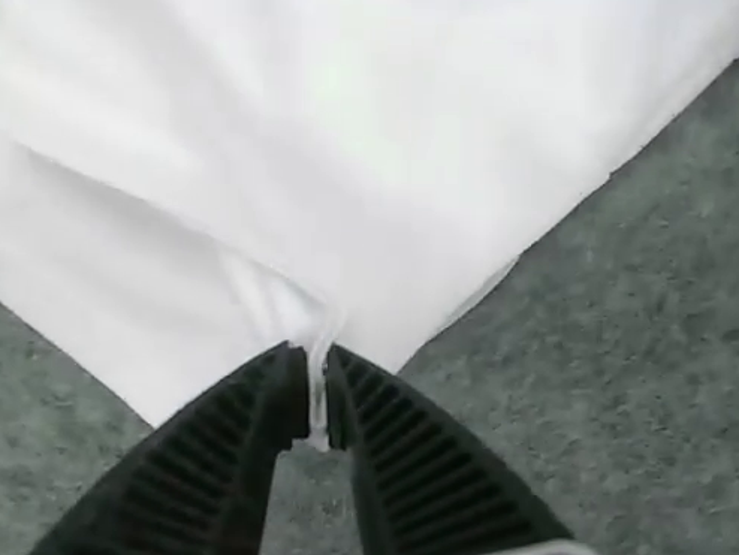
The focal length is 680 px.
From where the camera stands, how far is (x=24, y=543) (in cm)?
19.0

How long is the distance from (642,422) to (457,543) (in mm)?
129

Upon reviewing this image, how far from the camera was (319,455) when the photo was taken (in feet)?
0.618

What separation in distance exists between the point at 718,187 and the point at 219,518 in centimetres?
14.5

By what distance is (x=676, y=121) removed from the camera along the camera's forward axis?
0.538ft

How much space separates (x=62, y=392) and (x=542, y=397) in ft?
0.417

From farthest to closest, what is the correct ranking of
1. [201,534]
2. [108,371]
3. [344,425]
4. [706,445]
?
[706,445], [108,371], [344,425], [201,534]

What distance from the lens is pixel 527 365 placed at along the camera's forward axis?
0.604ft

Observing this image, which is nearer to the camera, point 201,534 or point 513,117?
point 201,534

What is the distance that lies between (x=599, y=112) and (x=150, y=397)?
0.411ft

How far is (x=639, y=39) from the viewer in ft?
0.492

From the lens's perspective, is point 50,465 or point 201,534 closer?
point 201,534

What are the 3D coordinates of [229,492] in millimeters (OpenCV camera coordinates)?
(-19, 29, 92)

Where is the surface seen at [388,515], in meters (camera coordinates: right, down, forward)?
(0.002, 0.031, 0.090)

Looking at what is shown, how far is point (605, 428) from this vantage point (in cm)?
19.4

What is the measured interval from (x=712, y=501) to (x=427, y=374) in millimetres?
101

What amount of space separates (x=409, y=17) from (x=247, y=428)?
0.092 m

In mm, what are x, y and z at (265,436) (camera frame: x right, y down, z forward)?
(-16, 25, 107)

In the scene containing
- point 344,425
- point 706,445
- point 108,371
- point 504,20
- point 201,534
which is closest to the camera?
point 201,534

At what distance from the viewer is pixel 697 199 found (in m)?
0.172

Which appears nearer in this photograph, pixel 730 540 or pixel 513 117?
pixel 513 117

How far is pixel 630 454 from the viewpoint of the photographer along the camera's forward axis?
0.199 metres

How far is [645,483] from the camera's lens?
0.203 m
